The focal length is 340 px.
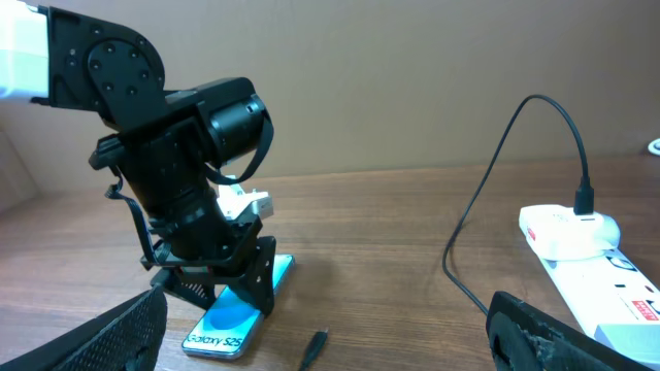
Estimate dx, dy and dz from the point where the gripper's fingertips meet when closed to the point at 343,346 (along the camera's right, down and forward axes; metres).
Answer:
(0.016, 0.112, 0.206)

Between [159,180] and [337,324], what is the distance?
8.19 inches

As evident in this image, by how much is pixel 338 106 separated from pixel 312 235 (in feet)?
0.841

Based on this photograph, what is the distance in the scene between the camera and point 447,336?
0.292 m

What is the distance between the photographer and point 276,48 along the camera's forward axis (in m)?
0.588

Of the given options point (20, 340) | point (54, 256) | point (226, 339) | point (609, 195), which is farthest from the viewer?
point (54, 256)

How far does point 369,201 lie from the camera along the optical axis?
0.535 m

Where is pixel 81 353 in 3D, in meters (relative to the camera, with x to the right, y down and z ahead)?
(-0.047, 0.032, 0.063)

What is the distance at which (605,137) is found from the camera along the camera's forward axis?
0.526 metres

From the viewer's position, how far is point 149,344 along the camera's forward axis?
0.086 metres

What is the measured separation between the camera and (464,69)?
1.744 feet

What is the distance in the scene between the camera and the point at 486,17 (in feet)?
1.613

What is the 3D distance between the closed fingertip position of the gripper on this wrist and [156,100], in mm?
206

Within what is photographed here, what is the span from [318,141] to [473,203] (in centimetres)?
30.7

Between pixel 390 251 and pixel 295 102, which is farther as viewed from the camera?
pixel 295 102

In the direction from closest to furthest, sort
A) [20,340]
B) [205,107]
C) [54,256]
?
[205,107]
[20,340]
[54,256]

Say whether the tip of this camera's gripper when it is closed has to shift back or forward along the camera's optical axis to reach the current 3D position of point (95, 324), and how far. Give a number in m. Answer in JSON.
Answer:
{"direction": "back", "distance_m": 0.024}

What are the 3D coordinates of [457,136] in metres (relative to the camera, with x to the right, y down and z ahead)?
(0.228, -0.084, 0.582)

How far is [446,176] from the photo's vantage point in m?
0.566

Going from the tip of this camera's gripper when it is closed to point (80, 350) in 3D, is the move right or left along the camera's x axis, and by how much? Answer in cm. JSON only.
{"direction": "left", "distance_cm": 4.7}

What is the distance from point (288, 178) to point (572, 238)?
48.8cm

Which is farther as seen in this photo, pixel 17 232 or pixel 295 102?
pixel 17 232

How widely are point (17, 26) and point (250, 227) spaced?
20.5cm

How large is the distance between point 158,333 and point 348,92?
1.799ft

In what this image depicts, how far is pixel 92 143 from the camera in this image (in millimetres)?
797

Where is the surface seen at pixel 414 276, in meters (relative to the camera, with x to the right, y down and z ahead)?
(0.095, 0.101, 0.365)

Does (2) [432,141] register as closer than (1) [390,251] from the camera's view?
No
